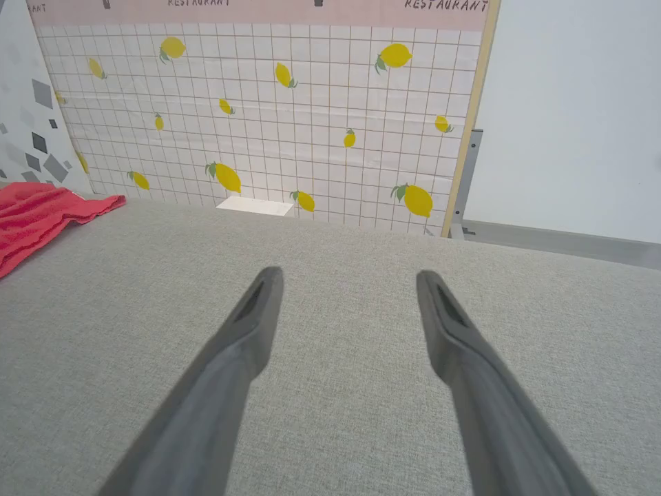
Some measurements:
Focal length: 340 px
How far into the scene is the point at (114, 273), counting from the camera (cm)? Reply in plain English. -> Around 36.7 centimetres.
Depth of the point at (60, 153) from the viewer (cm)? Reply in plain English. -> Around 118.4 centimetres.
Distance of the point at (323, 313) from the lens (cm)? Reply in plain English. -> Looks like 31.8 centimetres.
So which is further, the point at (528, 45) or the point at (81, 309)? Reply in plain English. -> The point at (528, 45) is the more distant one.
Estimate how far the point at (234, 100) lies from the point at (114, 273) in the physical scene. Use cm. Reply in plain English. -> They're about 70.8 centimetres apart.
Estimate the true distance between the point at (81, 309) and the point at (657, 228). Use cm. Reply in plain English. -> About 139.0 centimetres apart.
